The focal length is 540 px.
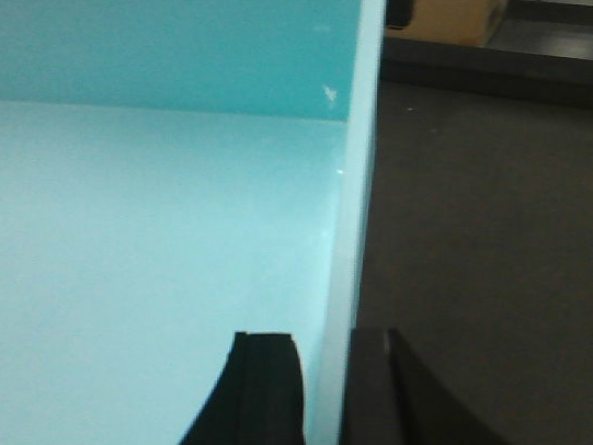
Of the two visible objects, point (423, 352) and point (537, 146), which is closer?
point (423, 352)

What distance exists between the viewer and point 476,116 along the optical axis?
0.810 meters

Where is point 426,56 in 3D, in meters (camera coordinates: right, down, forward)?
(0.203, -0.259, 0.841)

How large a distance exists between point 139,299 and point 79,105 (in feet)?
0.296

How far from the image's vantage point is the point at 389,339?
10.8 cm

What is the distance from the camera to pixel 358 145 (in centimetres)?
13.0

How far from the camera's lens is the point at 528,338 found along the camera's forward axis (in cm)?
55.7

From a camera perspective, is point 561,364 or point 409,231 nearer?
point 561,364

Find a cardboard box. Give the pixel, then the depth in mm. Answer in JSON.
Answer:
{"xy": [449, 7], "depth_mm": 804}

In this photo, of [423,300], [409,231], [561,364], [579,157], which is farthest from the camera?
[579,157]

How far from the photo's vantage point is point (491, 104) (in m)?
0.791

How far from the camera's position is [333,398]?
3.75 inches

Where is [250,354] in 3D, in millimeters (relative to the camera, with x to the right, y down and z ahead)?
(-9, 25, 103)

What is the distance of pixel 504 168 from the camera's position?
78.8 centimetres

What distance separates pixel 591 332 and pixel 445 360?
0.501ft

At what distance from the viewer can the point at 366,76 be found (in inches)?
5.46

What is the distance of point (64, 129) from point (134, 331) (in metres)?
0.091

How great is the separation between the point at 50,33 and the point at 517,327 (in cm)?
51.0
